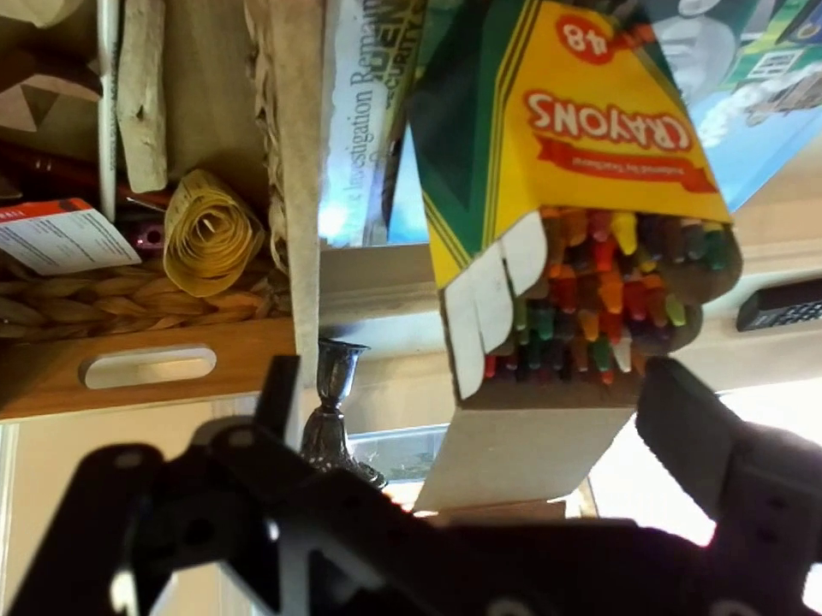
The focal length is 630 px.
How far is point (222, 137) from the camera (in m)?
0.314
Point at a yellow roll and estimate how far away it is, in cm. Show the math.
Position in the image: (212, 239)
Edges: (170, 279), (236, 194)
Span in pixels = √((236 − 170)² + (279 − 194)²) = 108 px
Actual span ≈ 6.1 cm
Distance from the camera = focal length × actual span / span in pixels = 630 × 6.1 / 108 = 35.6 cm
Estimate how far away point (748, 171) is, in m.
0.324
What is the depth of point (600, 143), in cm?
19.1
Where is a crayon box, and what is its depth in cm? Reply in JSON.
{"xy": [580, 183], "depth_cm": 18.1}
